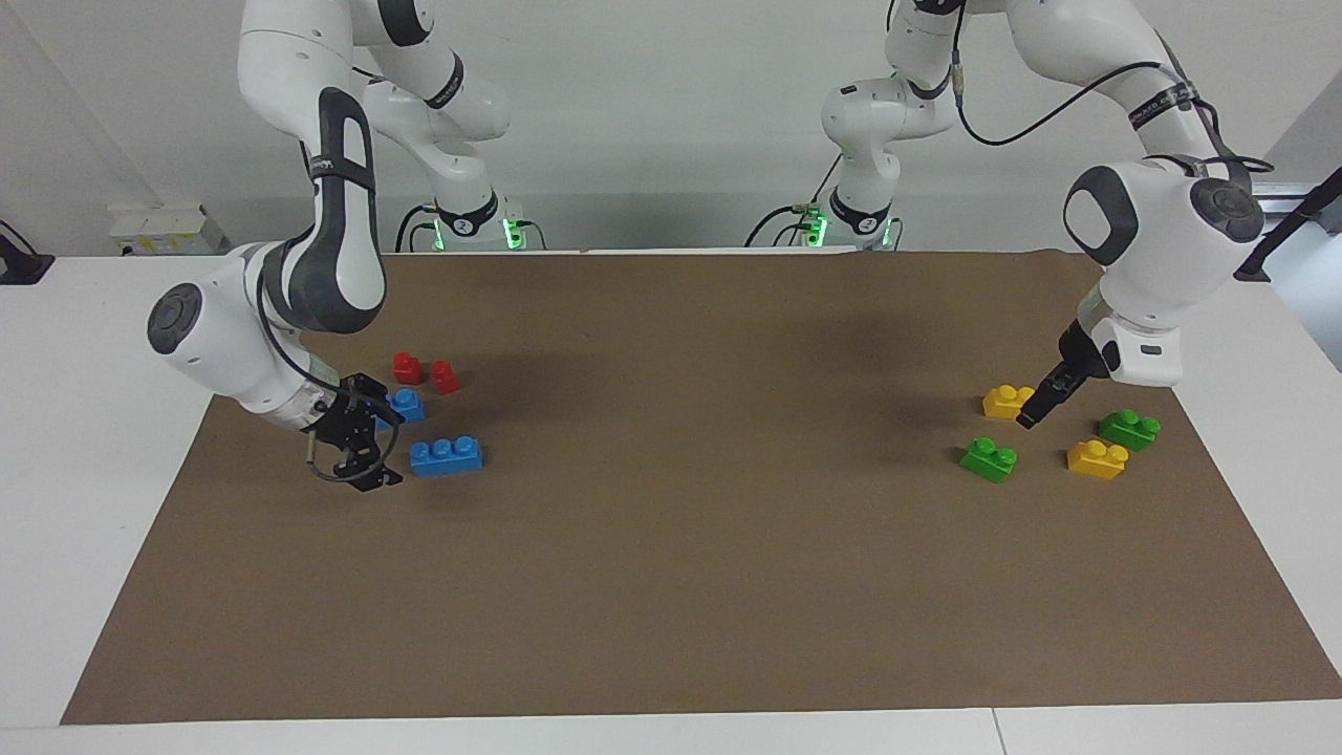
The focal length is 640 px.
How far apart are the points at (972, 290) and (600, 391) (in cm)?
71.5
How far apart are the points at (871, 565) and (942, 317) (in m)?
0.495
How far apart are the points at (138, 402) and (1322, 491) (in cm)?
185.4
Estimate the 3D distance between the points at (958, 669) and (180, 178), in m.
2.178
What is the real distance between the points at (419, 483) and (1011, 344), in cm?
100.4
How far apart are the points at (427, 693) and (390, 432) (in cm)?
39.0
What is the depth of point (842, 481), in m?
0.968
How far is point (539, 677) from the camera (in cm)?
80.5
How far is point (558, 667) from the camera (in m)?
0.812
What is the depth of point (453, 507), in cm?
93.3
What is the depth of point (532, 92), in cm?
163.2
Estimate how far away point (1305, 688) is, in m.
0.816
